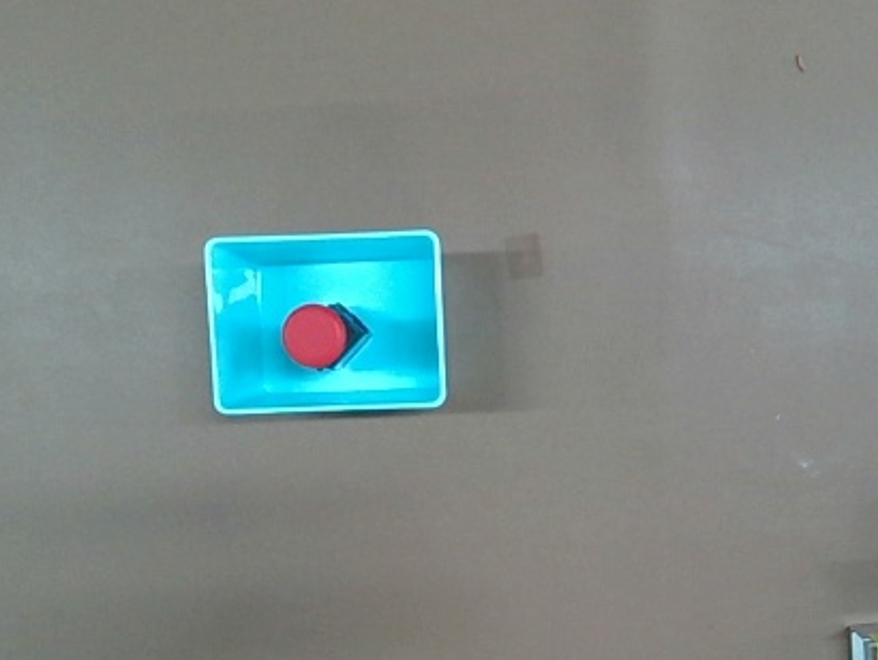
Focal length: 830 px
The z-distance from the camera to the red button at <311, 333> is 50.3 centimetres.
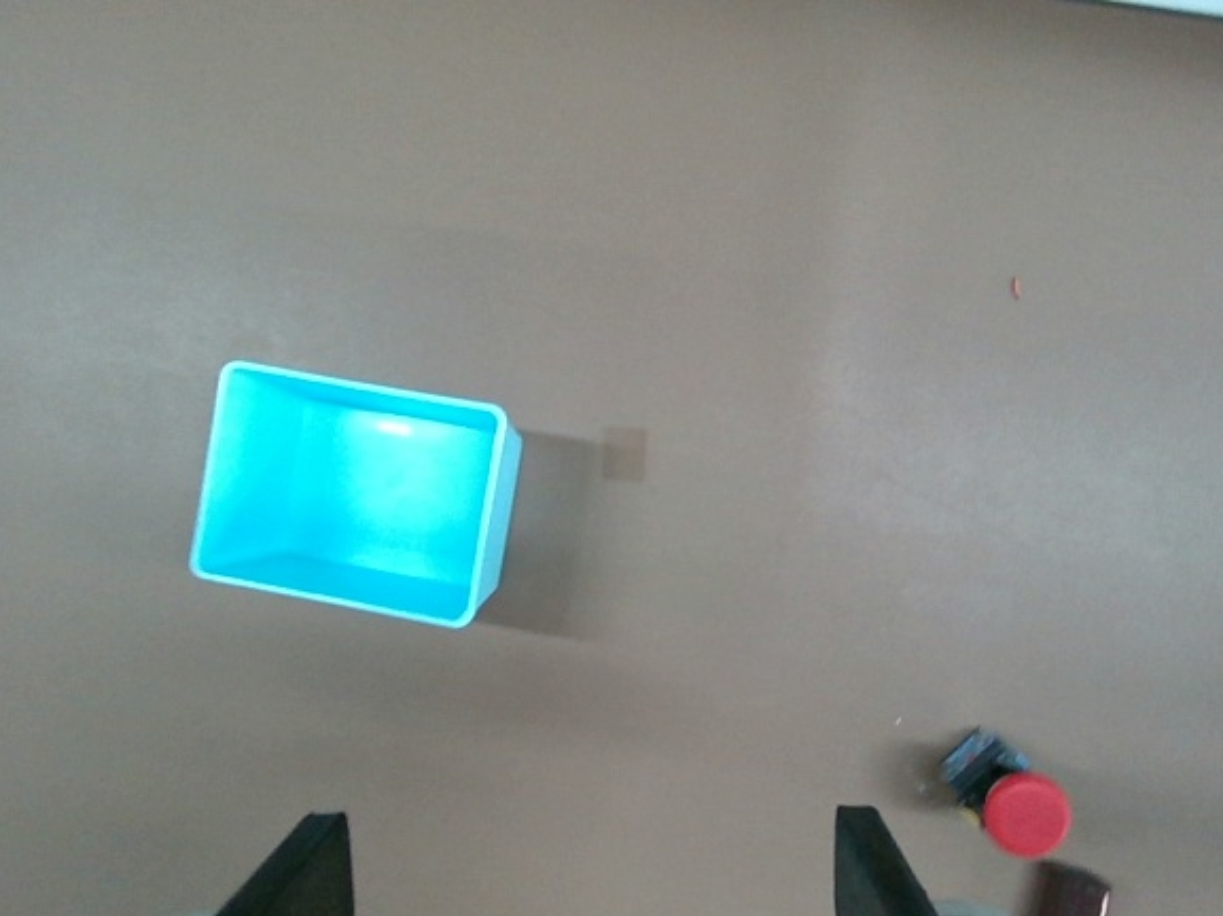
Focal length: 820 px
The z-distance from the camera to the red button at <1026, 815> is 38.0 centimetres.
